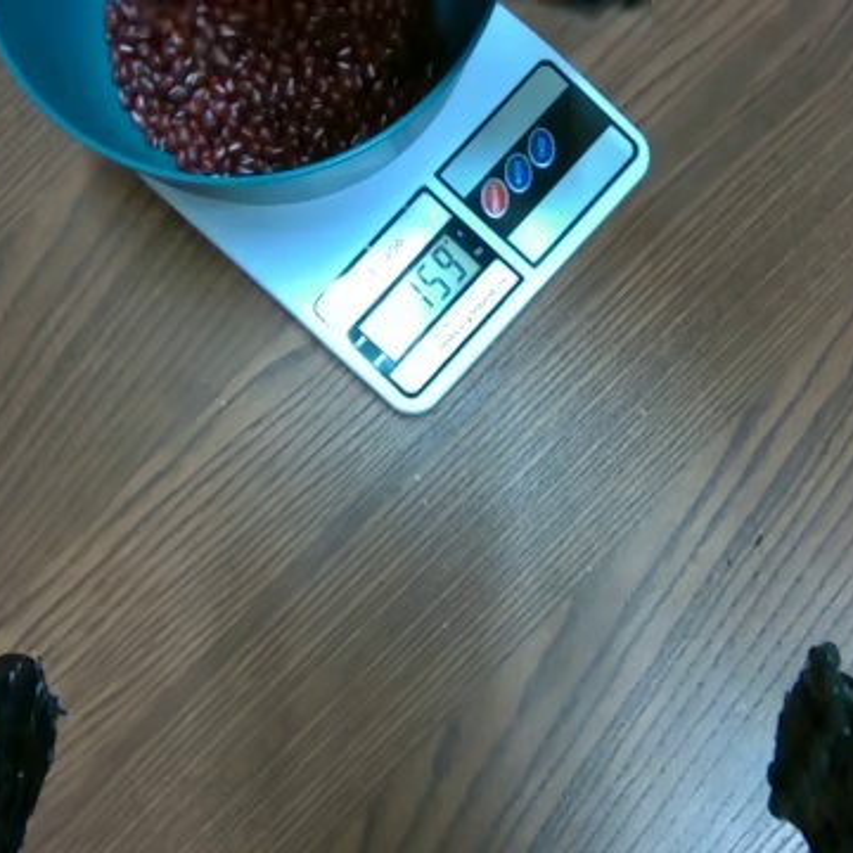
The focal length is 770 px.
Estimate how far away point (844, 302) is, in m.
0.33
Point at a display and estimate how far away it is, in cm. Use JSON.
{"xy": [449, 268], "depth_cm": 31.2}
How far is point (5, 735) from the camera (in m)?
0.09
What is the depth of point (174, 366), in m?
0.33
